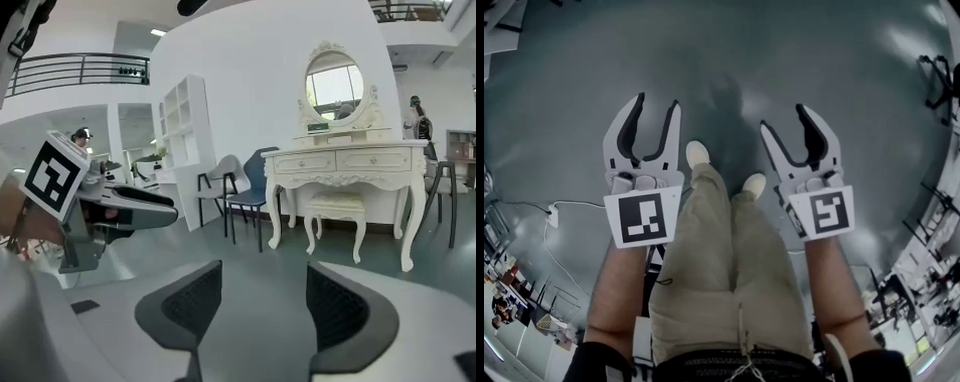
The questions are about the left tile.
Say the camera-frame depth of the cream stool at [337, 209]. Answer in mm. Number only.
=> 569
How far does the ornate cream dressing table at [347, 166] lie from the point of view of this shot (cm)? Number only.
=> 49.5
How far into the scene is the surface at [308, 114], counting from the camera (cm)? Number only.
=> 76.7
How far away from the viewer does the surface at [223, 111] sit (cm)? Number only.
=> 121.1
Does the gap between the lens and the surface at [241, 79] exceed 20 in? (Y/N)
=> Y
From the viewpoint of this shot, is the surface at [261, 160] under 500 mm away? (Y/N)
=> N
